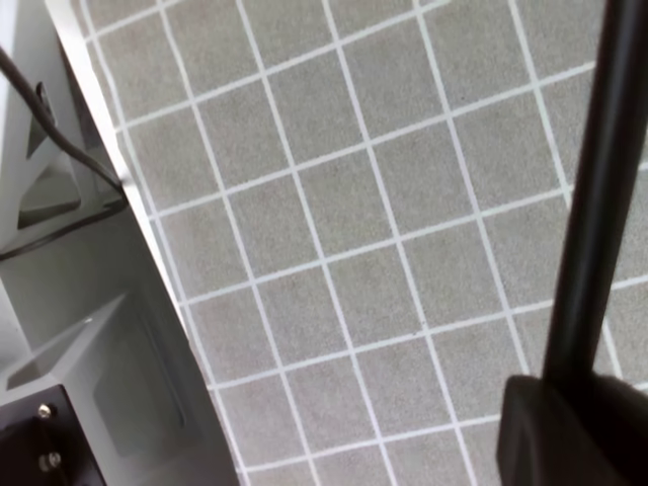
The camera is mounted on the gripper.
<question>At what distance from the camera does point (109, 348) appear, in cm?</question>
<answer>43.2</answer>
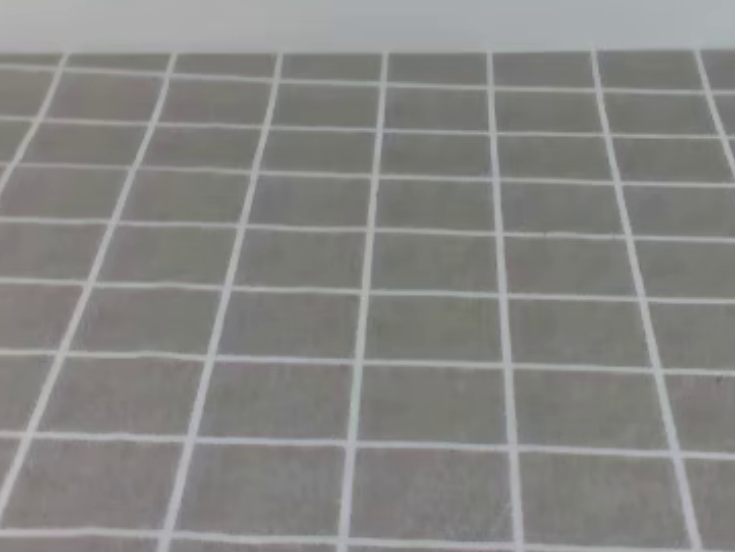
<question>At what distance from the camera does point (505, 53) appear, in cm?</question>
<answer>57.1</answer>
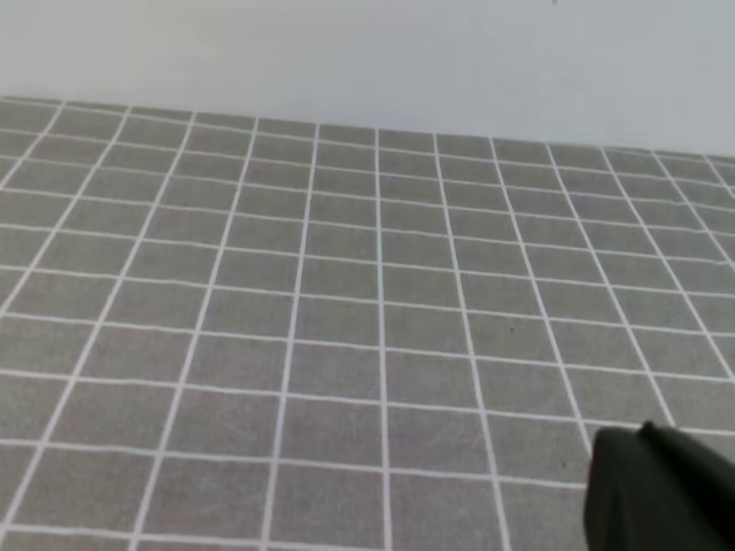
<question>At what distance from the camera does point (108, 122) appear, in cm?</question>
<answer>49.7</answer>
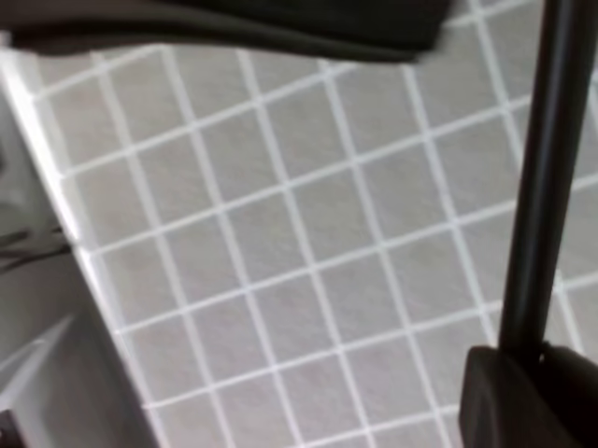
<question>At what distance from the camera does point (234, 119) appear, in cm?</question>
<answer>29.4</answer>
